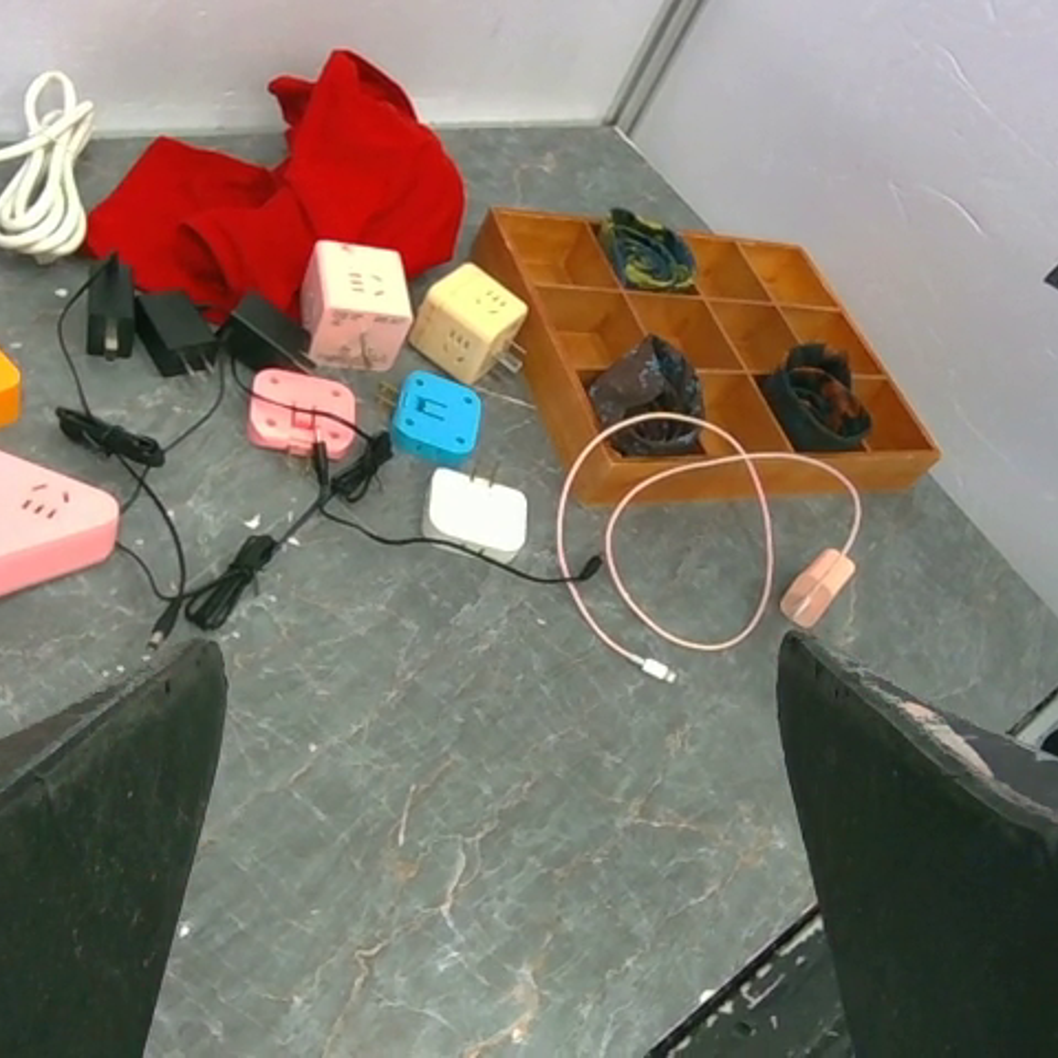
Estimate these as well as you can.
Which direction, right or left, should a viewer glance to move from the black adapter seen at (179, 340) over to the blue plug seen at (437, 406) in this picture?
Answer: Right
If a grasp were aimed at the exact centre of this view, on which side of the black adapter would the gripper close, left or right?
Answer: Right
